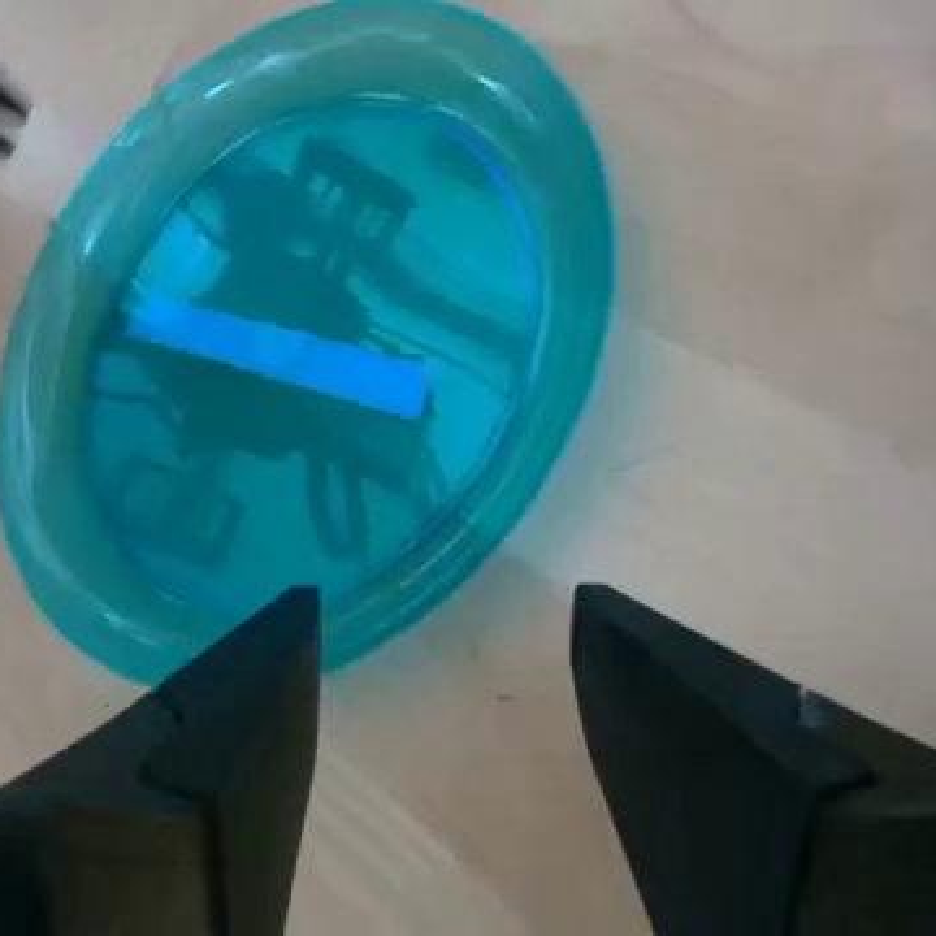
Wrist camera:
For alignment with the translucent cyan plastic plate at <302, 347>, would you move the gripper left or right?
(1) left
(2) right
(1)
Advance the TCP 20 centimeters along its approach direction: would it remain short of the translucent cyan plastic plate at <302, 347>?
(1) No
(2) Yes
(1)
